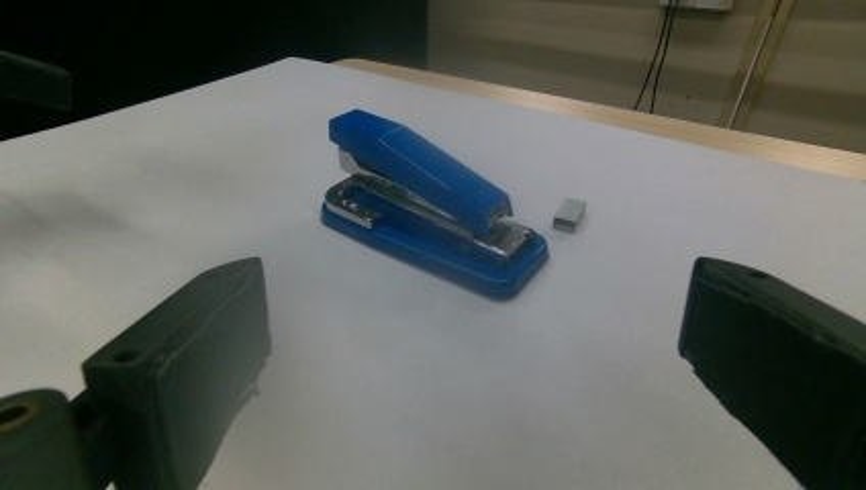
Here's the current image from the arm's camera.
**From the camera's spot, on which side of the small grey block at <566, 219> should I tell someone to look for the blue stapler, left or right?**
left

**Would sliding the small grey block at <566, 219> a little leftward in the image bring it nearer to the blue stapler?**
yes

